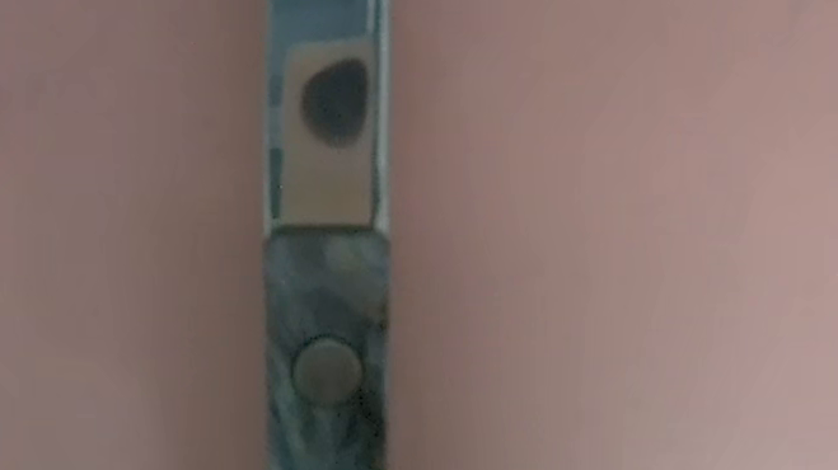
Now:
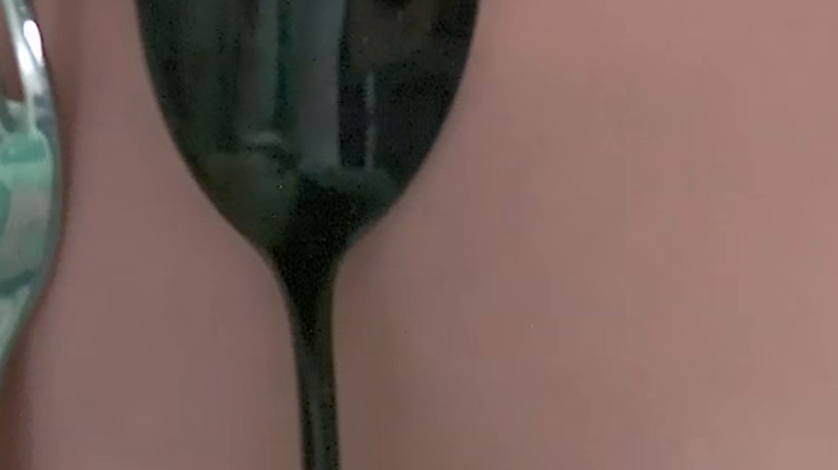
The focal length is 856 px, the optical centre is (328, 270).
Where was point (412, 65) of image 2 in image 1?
moved
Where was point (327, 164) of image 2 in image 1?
moved
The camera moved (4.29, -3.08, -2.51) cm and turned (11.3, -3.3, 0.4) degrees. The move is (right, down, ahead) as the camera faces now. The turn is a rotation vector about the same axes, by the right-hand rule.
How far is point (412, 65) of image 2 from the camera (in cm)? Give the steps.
In image 1: it moved, so can't triangulate
Depth ≈ 9.2 cm
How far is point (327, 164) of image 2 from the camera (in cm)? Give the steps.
In image 1: it moved, so can't triangulate
Depth ≈ 9.1 cm
